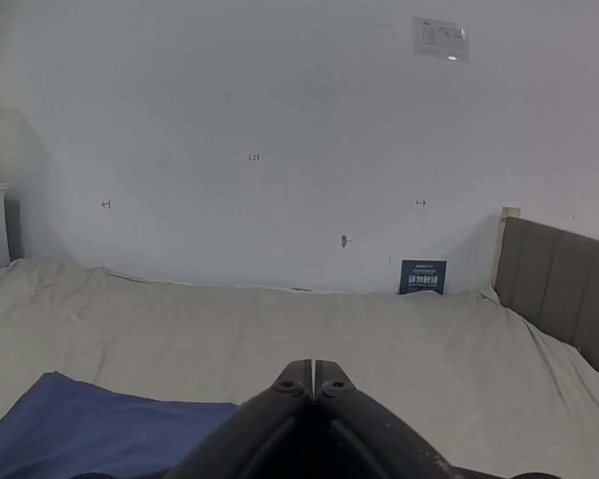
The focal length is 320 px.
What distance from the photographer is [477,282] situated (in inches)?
45.30

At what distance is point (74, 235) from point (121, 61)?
2.582ft

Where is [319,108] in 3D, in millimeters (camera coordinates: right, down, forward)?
(68, -462, 1080)

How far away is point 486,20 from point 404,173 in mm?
748

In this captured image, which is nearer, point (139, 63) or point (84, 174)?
point (139, 63)

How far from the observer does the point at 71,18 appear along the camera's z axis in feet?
3.47

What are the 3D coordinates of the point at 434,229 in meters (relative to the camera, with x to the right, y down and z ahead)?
(0.499, -0.034, 1.129)

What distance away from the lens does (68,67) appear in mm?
1109

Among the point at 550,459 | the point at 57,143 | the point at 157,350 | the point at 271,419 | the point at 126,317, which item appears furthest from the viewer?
the point at 57,143

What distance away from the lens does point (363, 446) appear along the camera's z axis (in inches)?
2.53

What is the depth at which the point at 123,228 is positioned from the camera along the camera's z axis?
4.013ft

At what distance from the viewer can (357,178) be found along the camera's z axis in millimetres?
1117

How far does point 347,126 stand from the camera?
1.08m

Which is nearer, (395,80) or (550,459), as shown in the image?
(550,459)

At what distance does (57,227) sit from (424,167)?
1.61 meters

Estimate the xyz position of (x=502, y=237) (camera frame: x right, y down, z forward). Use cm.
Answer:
(73.1, 0.0, 101.9)

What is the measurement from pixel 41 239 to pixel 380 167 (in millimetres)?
1594

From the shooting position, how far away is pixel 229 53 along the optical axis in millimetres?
1061

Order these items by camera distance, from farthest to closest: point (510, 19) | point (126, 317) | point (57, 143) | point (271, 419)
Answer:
point (57, 143), point (510, 19), point (126, 317), point (271, 419)

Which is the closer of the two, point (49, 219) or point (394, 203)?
point (394, 203)

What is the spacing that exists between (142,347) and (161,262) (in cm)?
61.5

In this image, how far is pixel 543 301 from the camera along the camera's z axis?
28.56 inches

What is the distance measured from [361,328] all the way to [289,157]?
0.63 meters
